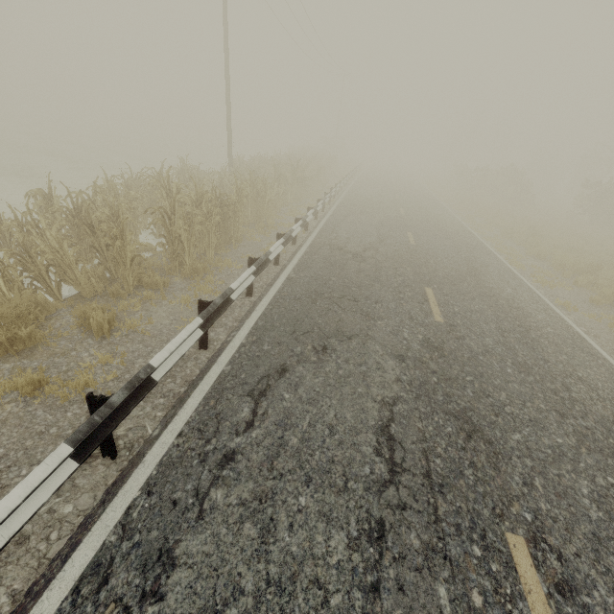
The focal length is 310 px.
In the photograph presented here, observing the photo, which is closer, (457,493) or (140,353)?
(457,493)

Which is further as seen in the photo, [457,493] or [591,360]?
[591,360]

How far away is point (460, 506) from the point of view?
3107 millimetres

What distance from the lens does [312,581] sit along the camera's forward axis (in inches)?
95.7

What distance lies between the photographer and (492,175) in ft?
103

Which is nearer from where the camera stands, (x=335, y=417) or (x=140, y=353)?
(x=335, y=417)

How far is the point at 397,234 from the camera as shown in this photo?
1248 cm

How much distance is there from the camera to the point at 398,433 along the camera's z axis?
150 inches

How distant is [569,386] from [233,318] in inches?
237

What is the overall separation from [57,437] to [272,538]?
8.66 ft

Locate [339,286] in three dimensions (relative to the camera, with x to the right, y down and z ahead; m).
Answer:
(0.77, -0.50, 7.40)

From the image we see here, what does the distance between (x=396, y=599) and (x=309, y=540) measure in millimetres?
775

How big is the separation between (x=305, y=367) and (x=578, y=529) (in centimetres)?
344

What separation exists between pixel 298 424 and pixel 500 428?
2716 mm

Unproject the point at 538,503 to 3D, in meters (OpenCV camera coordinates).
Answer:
(2.46, 2.08, 3.26)

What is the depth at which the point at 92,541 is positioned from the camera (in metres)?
2.53

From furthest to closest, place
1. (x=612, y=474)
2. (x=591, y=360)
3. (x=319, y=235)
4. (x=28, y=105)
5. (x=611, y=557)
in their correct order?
(x=28, y=105), (x=319, y=235), (x=591, y=360), (x=612, y=474), (x=611, y=557)

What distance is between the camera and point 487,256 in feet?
39.1

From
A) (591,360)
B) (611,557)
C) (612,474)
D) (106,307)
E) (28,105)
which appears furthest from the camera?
(28,105)

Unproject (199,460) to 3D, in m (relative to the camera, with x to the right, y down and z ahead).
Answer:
(-1.13, 1.61, 3.22)

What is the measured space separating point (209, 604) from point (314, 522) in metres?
0.98

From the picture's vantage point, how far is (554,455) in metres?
3.86

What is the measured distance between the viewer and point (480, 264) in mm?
10750
